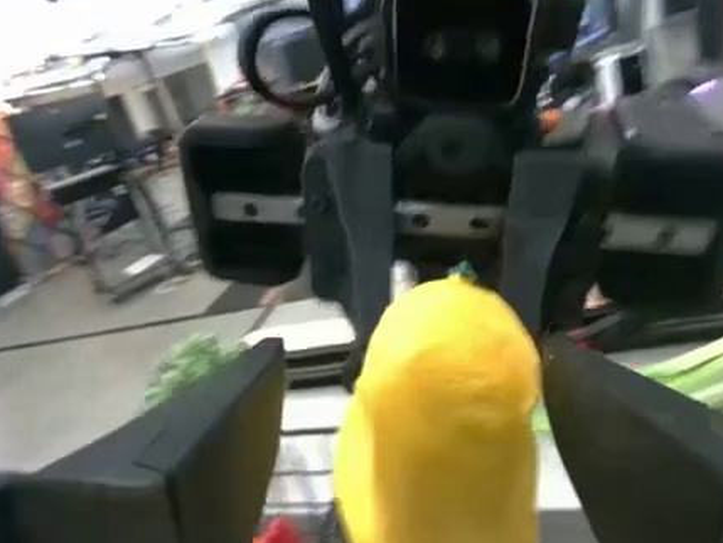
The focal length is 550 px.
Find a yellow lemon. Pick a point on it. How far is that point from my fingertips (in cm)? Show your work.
Where the fingertips would meet: pixel (416, 361), depth ≈ 11.0 cm
Yellow lemon: pixel (437, 444), depth ≈ 10.0 cm
Forward = object depth - fingertip depth = 10.0 - 11.0 = -1.0 cm
Right of the fingertips ≈ 0.3 cm
Down from the fingertips ≈ 1.4 cm
Distance = √(forward² + right² + down²) = √((-1.0)² + 0.3² + 1.4²) = 1.7 cm
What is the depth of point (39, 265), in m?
4.849
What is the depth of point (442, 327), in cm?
10.4
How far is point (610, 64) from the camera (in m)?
1.192
